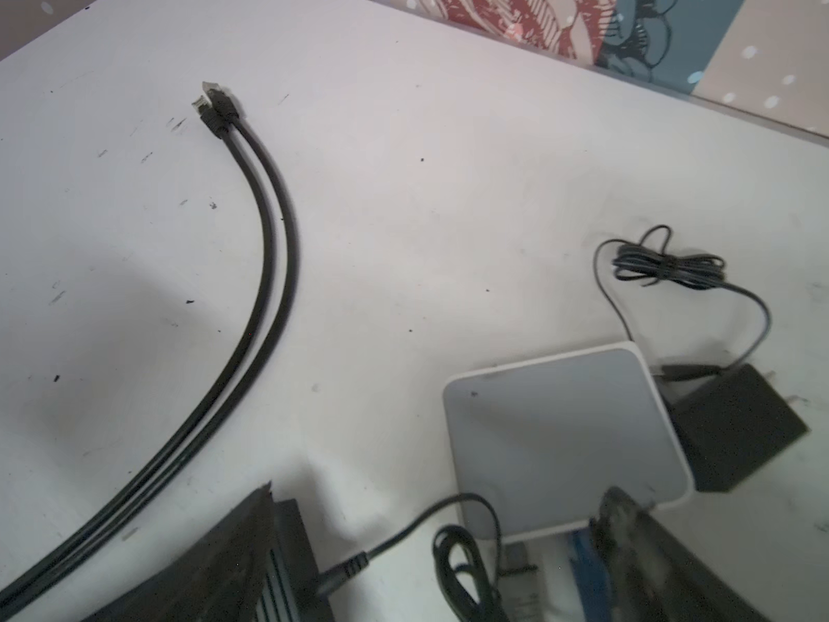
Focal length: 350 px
Excluding the object nearer the left edge of the view, which one remains, the white switch @ (562, 430) or the black adapter @ (739, 430)?
[A] the black adapter
[B] the white switch
A
After a horizontal flip of the picture, which one should I tell a viewer is the leftmost, the black adapter @ (739, 430) or the white switch @ (562, 430)?
[A] the black adapter
[B] the white switch
A
